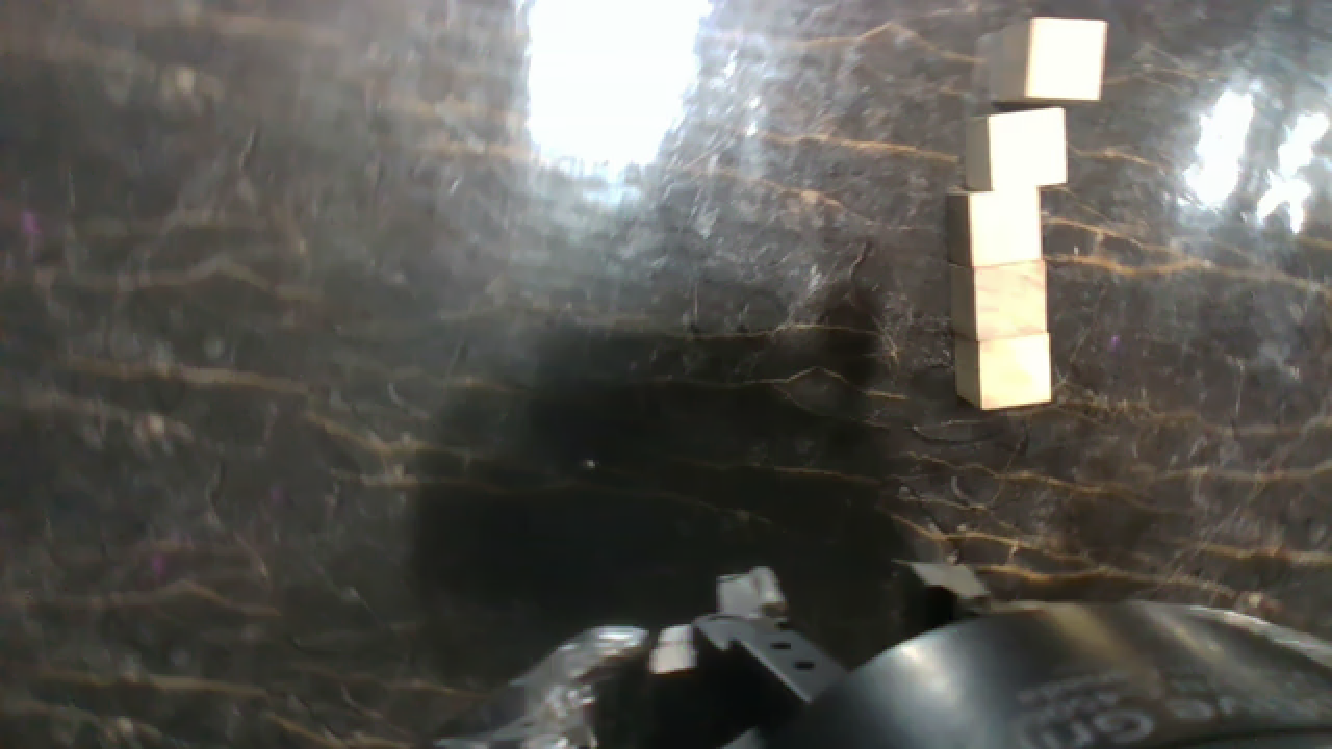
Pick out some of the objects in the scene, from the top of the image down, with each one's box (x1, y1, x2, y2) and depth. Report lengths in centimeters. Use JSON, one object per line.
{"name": "wooden cube", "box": [978, 17, 1107, 102], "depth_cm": 37.1}
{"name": "wooden cube", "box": [964, 108, 1068, 191], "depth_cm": 37.8}
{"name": "wooden cube", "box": [947, 187, 1043, 268], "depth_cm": 38.4}
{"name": "wooden cube", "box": [949, 260, 1047, 341], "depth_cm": 39.1}
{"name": "wooden cube", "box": [955, 333, 1053, 410], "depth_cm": 39.7}

